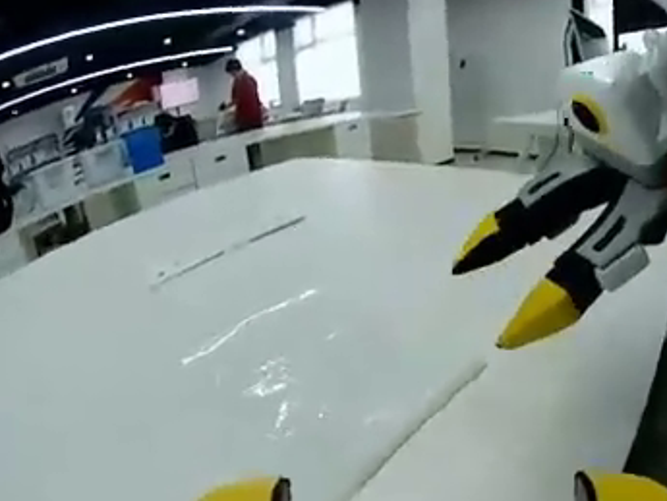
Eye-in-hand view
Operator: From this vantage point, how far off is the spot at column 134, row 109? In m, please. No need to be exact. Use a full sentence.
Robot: The spot at column 134, row 109 sits 4.6 m from the camera.
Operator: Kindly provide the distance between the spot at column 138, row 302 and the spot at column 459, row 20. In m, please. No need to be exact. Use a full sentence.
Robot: Measured point to point, the spot at column 138, row 302 and the spot at column 459, row 20 are 5.4 m apart.
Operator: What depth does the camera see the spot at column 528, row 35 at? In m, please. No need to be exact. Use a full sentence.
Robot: The range from the camera to the spot at column 528, row 35 is 4.0 m.
